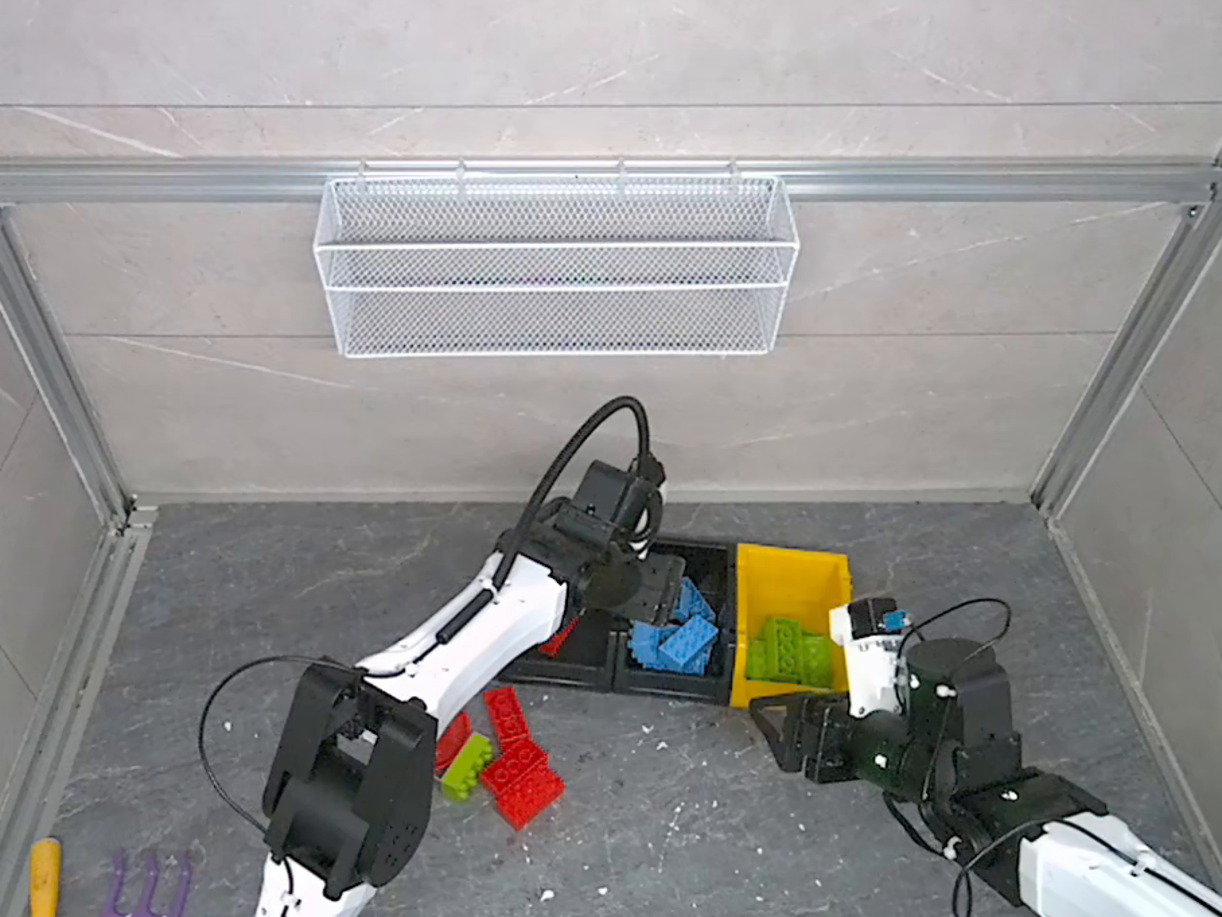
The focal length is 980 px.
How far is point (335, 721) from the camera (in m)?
0.639
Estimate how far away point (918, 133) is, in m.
0.918
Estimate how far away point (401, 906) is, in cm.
90.4
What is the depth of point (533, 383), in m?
1.129
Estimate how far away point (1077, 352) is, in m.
1.106
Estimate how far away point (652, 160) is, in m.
0.930
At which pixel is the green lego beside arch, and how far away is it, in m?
(473, 758), 0.971 m
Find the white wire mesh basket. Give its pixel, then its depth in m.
(396, 260), 0.919 m
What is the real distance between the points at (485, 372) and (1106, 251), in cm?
66.4
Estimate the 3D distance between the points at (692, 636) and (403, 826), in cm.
50.7
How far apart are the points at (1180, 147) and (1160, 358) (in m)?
0.233
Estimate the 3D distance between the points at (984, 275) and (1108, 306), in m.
0.155
